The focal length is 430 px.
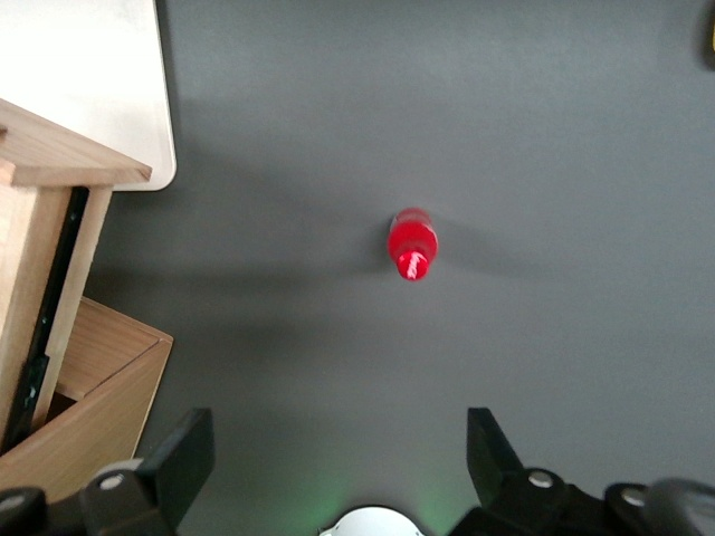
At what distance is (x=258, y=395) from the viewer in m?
0.644

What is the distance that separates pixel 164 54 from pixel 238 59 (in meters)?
0.093

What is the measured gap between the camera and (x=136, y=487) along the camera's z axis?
104mm

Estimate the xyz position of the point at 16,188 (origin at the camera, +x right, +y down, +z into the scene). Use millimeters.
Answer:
(-236, -55, 290)

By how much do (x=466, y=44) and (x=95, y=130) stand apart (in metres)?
0.477

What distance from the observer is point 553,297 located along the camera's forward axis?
1.855ft

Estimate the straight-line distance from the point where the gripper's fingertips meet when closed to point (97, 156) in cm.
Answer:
32.6

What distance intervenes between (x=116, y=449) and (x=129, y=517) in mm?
619

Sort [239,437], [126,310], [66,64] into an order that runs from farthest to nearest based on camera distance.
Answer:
[239,437] → [126,310] → [66,64]

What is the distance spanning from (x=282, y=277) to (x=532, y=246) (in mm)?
332

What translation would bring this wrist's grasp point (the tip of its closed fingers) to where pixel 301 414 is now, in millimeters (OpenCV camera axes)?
(-83, 167, 492)

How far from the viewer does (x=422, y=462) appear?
0.652 meters

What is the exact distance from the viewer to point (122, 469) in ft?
0.360

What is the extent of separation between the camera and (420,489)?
2.184 ft

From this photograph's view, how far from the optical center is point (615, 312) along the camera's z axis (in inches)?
22.20

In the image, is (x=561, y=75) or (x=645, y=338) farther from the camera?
(x=645, y=338)

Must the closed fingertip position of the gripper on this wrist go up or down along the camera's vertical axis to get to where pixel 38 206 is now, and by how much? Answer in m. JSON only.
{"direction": "up", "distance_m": 0.097}

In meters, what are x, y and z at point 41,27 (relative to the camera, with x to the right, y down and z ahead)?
(-0.394, -0.297, 0.525)

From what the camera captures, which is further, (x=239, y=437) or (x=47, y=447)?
(x=239, y=437)

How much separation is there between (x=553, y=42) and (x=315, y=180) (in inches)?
12.57

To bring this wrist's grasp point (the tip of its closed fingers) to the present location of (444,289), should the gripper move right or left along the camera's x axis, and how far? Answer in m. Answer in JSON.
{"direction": "right", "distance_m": 0.118}

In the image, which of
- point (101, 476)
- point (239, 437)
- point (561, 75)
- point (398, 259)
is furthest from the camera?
point (239, 437)

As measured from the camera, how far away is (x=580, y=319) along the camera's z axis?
570 mm

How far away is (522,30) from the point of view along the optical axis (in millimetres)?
485

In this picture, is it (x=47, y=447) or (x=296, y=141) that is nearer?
(x=47, y=447)

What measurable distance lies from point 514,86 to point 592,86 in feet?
0.293

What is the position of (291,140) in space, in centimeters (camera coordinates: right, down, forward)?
(-9.0, -16.1, 53.8)
